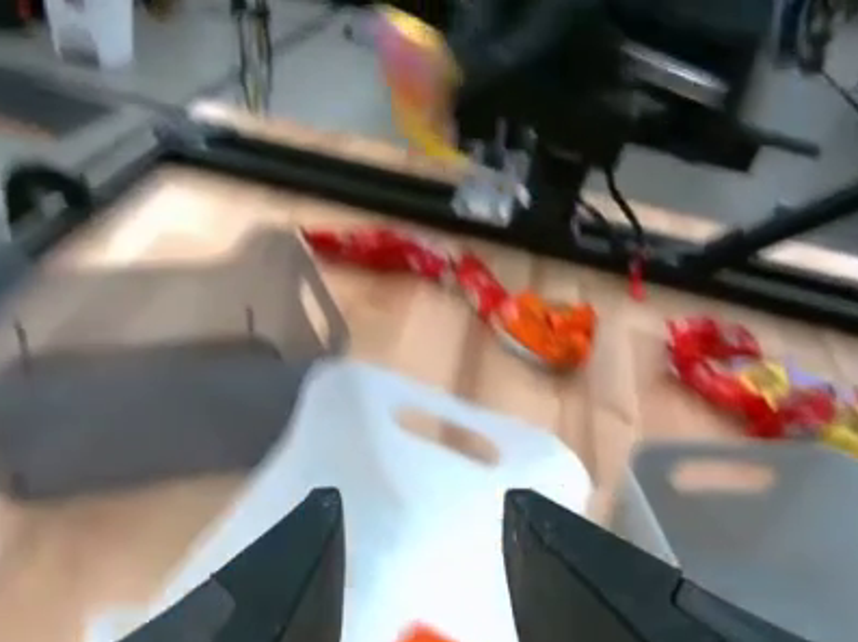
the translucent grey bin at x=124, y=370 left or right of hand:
Left.
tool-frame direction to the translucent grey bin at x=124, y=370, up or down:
Down.
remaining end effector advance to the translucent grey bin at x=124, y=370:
207 mm.
